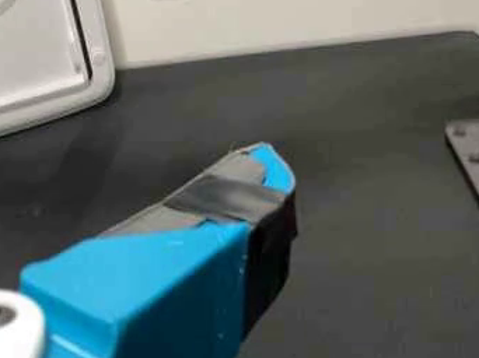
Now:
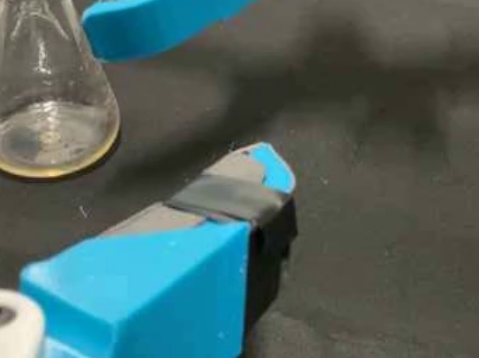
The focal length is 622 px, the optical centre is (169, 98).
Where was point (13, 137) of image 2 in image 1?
out of view
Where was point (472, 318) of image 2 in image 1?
out of view
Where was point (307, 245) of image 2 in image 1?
out of view
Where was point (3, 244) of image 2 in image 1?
out of view
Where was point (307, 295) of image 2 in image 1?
out of view
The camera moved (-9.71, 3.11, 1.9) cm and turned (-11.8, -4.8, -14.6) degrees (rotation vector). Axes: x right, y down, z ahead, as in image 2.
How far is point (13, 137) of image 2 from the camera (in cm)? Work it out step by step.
In image 1: out of view, so can't triangulate
Depth by eye ≈ 32.7 cm
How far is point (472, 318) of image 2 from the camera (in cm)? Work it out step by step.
In image 1: out of view, so can't triangulate
Depth by eye ≈ 26.4 cm
